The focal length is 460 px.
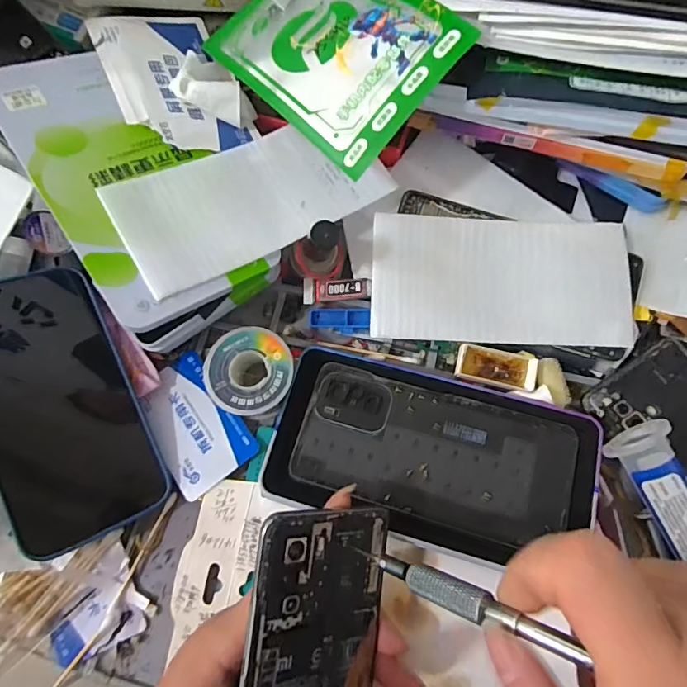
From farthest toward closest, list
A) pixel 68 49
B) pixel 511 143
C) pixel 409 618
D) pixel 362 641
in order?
1. pixel 68 49
2. pixel 511 143
3. pixel 409 618
4. pixel 362 641

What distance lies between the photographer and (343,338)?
0.32 meters

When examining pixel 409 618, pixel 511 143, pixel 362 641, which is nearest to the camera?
pixel 362 641

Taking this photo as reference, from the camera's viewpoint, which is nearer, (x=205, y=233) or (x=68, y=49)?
(x=205, y=233)

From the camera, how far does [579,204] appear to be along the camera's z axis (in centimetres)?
32.3

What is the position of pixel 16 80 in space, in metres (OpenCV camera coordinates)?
(-0.200, -0.161, 0.284)

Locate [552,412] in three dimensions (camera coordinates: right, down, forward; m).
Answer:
(0.127, 0.042, 0.282)

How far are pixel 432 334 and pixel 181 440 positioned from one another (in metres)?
0.17

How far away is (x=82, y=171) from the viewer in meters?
0.27

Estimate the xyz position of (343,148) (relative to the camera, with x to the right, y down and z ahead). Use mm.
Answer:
(0, -112, 266)

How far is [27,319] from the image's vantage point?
29.8cm

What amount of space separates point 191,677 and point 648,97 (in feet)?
1.21

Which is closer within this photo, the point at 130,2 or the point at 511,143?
the point at 511,143

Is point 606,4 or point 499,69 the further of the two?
point 499,69

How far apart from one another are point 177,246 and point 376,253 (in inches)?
4.78

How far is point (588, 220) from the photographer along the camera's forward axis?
0.32 meters

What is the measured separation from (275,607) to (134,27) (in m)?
0.38

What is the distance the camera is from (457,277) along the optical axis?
0.980ft

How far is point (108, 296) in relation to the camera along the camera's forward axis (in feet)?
0.83

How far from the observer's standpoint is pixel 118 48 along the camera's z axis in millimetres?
314

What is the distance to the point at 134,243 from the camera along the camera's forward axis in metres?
0.27

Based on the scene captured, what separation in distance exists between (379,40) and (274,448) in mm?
243

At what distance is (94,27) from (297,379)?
0.911 feet
